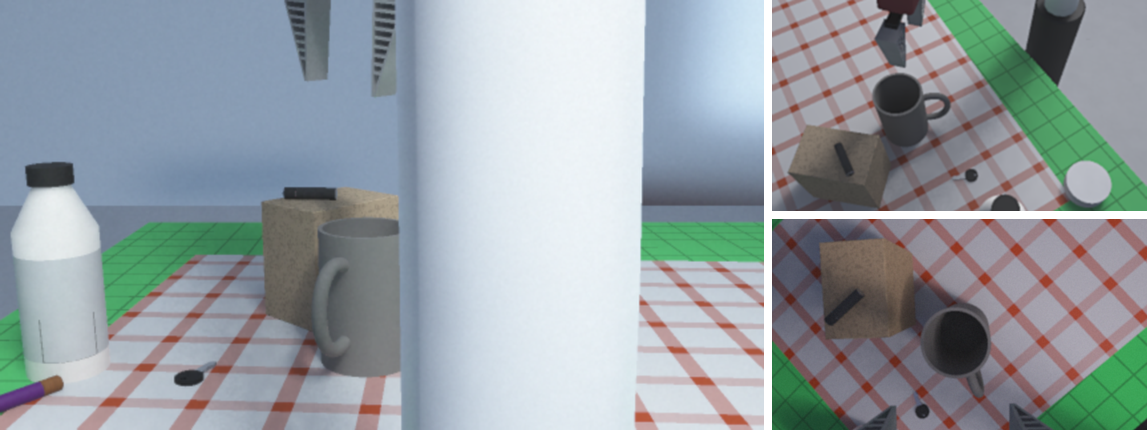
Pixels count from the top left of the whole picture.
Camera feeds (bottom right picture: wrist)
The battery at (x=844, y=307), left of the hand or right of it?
left
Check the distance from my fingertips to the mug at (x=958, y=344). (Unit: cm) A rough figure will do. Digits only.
19
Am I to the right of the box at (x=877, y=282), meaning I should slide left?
yes
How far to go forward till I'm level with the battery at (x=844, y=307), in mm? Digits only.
104
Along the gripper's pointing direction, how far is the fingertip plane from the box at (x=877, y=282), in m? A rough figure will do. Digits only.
0.11
